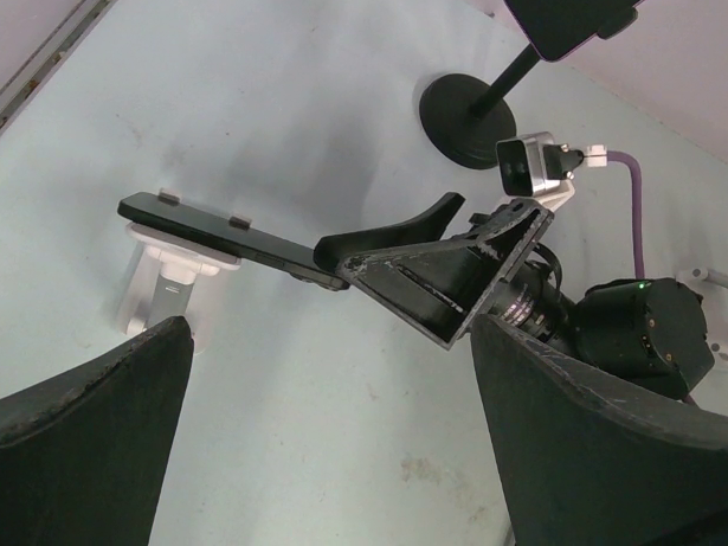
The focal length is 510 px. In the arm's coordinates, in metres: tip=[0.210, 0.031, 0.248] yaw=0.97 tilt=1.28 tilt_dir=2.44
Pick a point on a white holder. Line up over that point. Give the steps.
White holder: at (178, 261)
Spot straight below the gripper: (221, 409)
Offset right in the image ≈ -0.043 m
Offset up in the image ≈ 0.073 m
Image right, in the arm's axes = (cos(yaw), sin(yaw)) = (cos(0.97), sin(0.97)) = (0.565, 0.825)
Image up, in the arm's axes = (-sin(yaw), cos(yaw)) = (-0.825, 0.565)
Move = offset right * image right + offset up * image up = -0.043 * (0.565, 0.825) + 0.073 * (-0.825, 0.565) = (-0.085, 0.006) m
Target = tip + move = (0.210, 0.031) + (-0.085, 0.006) = (0.125, 0.037) m
Length of the move = sqrt((-0.085)^2 + 0.006^2) = 0.085 m
Lined up before the move (within 0.02 m)? 0.085 >= 0.02, so no
